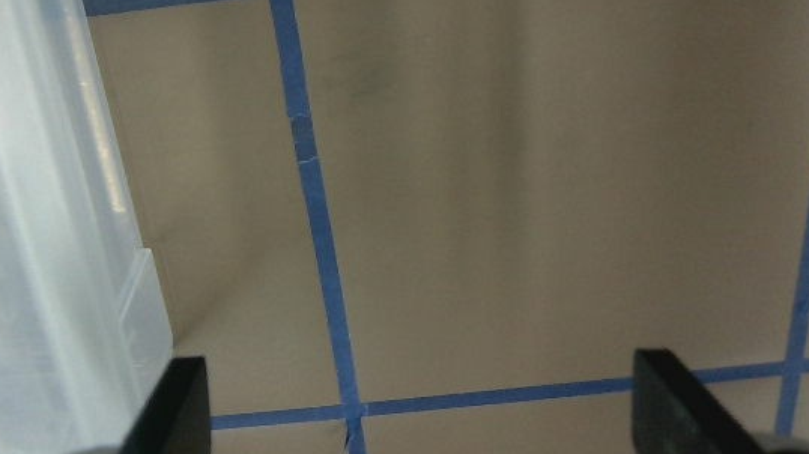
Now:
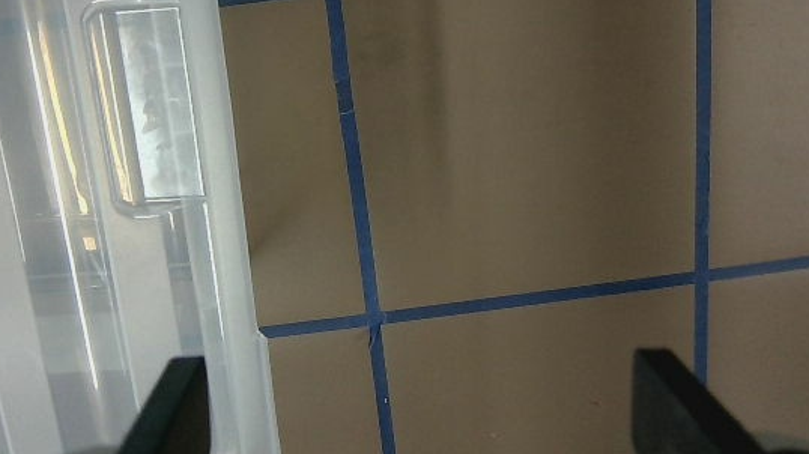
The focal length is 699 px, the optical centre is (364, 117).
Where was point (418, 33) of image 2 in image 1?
[411, 52]
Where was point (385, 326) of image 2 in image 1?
[367, 420]
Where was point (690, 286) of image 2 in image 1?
[777, 378]
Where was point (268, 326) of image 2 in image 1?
[214, 417]
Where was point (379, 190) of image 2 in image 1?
[356, 259]
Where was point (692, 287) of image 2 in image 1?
[778, 379]
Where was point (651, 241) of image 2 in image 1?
[730, 325]
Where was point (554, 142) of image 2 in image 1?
[604, 200]
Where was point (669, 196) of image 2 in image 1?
[762, 270]
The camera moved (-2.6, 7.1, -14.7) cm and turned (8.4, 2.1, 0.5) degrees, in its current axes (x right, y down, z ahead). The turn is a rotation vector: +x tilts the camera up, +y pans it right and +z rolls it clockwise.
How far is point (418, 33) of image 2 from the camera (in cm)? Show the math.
In image 1: (411, 52)
Lens distortion: small
With the camera's turn undone = (411, 52) rotated by (-8.4, -2.1, -0.5) degrees = (385, 154)
Shift in y = 154 - 33 = 121 px
Pixels from centre = 154 - 117 = 37 px
Depth = (focal length * move down - pixels from centre * move ahead) / shift = (699 * 7.1 - 37 * (-14.7)) / 121 = (4962.9 - (-543.9)) / 121 = 5506.8 / 121 = 45.5 cm
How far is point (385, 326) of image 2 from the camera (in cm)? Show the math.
In image 1: (367, 420)
Lens distortion: small
With the camera's turn undone = (367, 420) rotated by (-8.4, -2.1, -0.5) degrees = (344, 551)
Shift in y = 551 - 326 = 225 px
Pixels from centre = 551 - 117 = 434 px
Depth = (focal length * move down - pixels from centre * move ahead) / shift = (699 * 7.1 - 434 * (-14.7)) / 225 = (4962.9 - (-6379.8)) / 225 = 11342.7 / 225 = 50.4 cm
